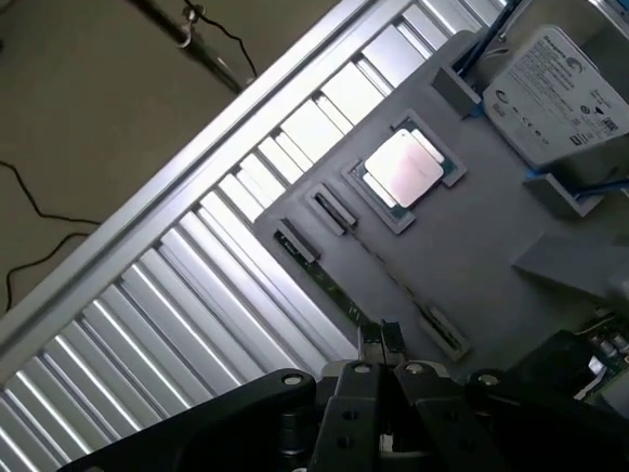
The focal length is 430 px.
Q: Suppose someone stood far beyond both objects, looking straight back toward the camera. Which would be nearer to them, the ram or the hard drive? Format: JSON
A: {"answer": "the ram"}
Q: Horizontally speaking, is the hard drive between the square silver processor chip located at (x=405, y=169) and the right edge of the image? Format: JSON
A: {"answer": "yes"}
Q: If the gripper traveled in a straight line from the camera to each object, which trip would be longer, the hard drive or the ram? Format: JSON
A: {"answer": "the ram"}
Q: If the image were mirrored left to right before planning, on which side, left or right, would the hard drive appear? Format: JSON
A: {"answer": "left"}
